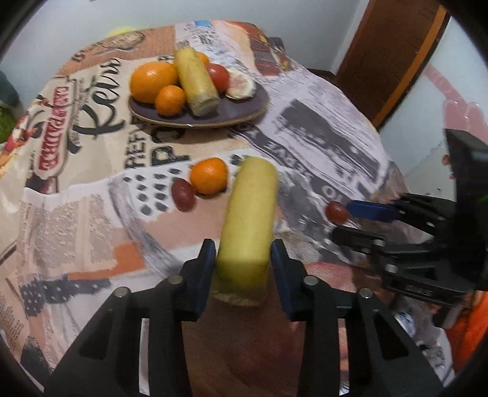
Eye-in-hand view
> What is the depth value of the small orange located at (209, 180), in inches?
5.8 in or so.
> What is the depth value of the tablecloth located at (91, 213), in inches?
5.2 in or so.
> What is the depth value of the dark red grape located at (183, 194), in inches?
5.6 in or so.
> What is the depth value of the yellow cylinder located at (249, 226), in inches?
4.7 in or so.
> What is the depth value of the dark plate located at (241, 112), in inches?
8.5 in or so.
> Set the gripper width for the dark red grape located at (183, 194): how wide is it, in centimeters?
It measures about 1.9 cm.
